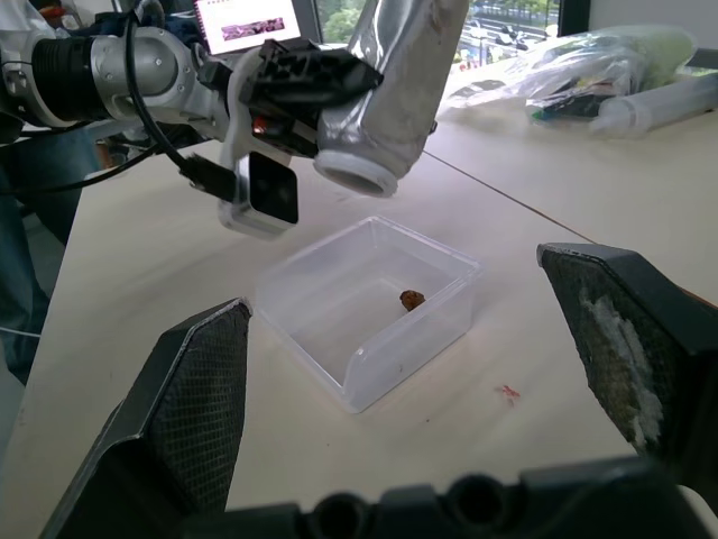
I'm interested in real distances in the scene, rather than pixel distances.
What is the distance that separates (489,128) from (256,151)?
15.67 inches

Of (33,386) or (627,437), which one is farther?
(33,386)

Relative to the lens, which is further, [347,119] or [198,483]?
[347,119]

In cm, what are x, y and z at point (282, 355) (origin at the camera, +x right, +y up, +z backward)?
(-4.7, -5.5, -28.8)

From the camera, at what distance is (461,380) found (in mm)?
249

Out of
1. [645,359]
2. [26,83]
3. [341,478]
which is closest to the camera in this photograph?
[645,359]

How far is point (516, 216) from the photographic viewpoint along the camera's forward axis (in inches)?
14.99

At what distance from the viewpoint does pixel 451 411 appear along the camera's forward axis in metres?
0.234

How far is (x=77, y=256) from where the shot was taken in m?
0.450

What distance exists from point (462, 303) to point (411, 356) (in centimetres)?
5.0

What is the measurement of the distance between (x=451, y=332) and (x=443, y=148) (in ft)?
1.059

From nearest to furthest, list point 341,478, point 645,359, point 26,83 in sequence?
1. point 645,359
2. point 341,478
3. point 26,83

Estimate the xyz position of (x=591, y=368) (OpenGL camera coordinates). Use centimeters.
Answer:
(4.5, -1.8, -8.1)

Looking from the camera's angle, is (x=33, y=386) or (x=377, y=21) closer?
(x=377, y=21)

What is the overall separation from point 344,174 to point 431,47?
0.078m

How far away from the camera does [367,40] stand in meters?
0.226

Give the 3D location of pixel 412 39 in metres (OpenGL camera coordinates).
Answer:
(0.029, 0.116, -0.218)

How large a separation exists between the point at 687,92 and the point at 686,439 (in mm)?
591

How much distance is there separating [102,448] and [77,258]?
461 millimetres

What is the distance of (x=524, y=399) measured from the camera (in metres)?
0.231

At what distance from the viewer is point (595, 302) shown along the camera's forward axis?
0.256 ft

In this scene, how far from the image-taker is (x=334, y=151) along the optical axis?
0.758 ft

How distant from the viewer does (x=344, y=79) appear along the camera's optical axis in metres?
0.224
